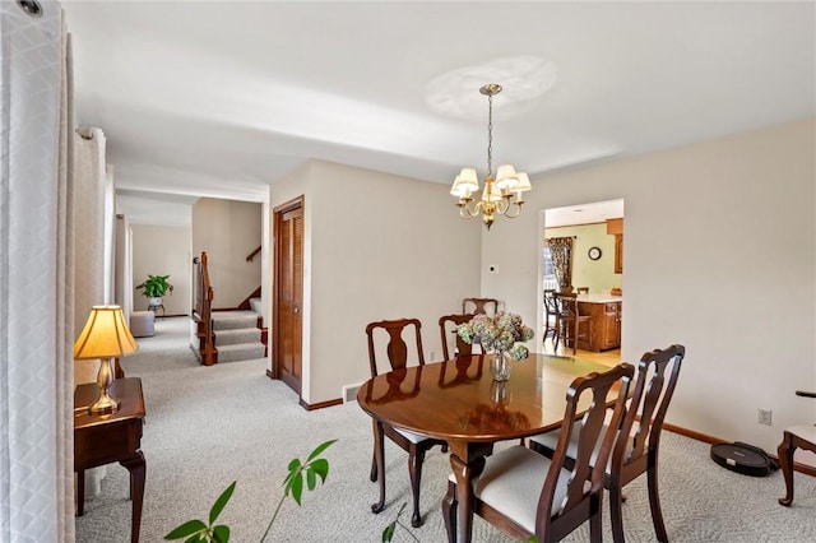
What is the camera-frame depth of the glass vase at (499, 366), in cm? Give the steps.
Opposite edges: (499, 351), (500, 382)
True span across the line of sight ≈ 17.8 cm
Apparent span = √((500 − 499)² + (382 − 351)²) = 31 px
Focal length ≈ 390 px
Distance from the camera = focal length × true span ÷ apparent span = 390 × 17.8 ÷ 31 = 223.9 cm
